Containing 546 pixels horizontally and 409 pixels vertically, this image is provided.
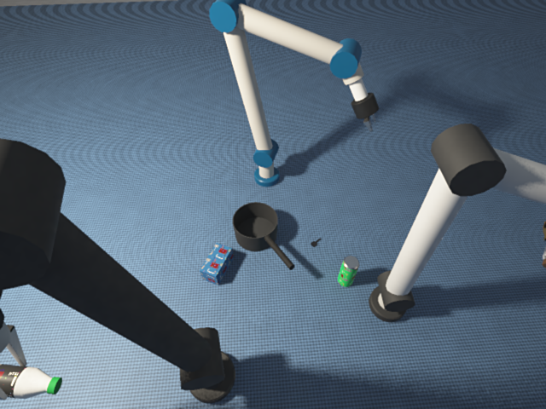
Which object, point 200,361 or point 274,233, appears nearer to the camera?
point 200,361

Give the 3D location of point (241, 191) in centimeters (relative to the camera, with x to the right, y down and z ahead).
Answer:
(-13.7, -5.8, 145.0)

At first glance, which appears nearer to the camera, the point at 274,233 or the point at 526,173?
the point at 526,173

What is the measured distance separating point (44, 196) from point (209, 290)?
2.883ft

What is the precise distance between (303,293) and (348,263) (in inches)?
7.81

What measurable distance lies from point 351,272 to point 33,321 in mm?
1061

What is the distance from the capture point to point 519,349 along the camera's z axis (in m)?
1.020

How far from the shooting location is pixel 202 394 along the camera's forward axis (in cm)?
91.9

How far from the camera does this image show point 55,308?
1.115m

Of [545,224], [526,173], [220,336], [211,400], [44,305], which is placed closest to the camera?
[526,173]

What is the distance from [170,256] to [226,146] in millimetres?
648

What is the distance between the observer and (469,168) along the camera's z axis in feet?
1.799

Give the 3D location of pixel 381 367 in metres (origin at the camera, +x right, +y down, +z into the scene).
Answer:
(0.328, 0.492, 0.991)

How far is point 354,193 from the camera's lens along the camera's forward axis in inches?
56.52

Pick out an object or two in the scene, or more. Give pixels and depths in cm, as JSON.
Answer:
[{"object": "can", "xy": [348, 271], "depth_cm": 106.9}, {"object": "pot", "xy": [257, 226], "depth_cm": 132.4}, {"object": "bottle", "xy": [26, 382], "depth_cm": 62.7}, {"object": "box", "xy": [217, 263], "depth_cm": 114.3}]

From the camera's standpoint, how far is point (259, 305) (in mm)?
1117

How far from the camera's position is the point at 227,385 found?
0.932 meters

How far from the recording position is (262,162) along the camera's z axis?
1362 mm
